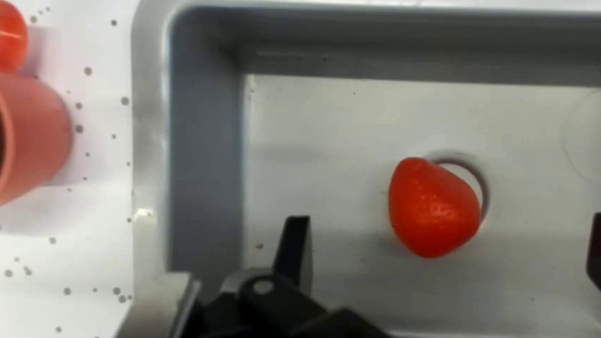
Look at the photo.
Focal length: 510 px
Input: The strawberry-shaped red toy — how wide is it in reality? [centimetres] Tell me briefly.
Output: Side to side, the width of the strawberry-shaped red toy is about 4.5 cm.
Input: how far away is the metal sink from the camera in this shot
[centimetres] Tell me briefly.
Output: The metal sink lies at roughly 19.8 cm from the camera.
